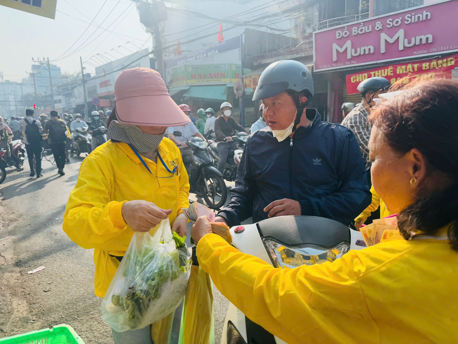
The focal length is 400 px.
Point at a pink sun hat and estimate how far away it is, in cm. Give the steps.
Position in the image: (145, 100)
Edge pixels: (116, 79), (182, 124)
Apparent size = √((182 - 116)² + (124 - 79)²) = 80 px
Real size ≈ 31.4 cm
Distance = focal length · real size / apparent size = 400 · 31.4 / 80 = 157.0 cm
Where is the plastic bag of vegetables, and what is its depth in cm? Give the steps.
Position in the image: (147, 280)
Edge pixels: (116, 331), (176, 233)
Apparent size = √((176 - 116)² + (331 - 233)²) = 115 px
Real size ≈ 40.3 cm
Distance = focal length · real size / apparent size = 400 · 40.3 / 115 = 140.2 cm
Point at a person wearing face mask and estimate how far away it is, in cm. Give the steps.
Position in the image: (296, 157)
Edge pixels: (280, 61), (305, 214)
Apparent size = √((305 - 280)² + (214 - 61)²) = 155 px
Real size ≈ 69.9 cm
Distance = focal length · real size / apparent size = 400 · 69.9 / 155 = 180.4 cm
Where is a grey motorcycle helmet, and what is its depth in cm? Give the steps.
Position in the image: (285, 82)
Edge pixels: (258, 80), (312, 85)
Apparent size = √((312 - 258)² + (85 - 80)²) = 54 px
Real size ≈ 25.3 cm
Distance = focal length · real size / apparent size = 400 · 25.3 / 54 = 187.4 cm
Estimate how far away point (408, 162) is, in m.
0.977
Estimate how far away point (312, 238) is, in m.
1.270
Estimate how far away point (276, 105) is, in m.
1.840
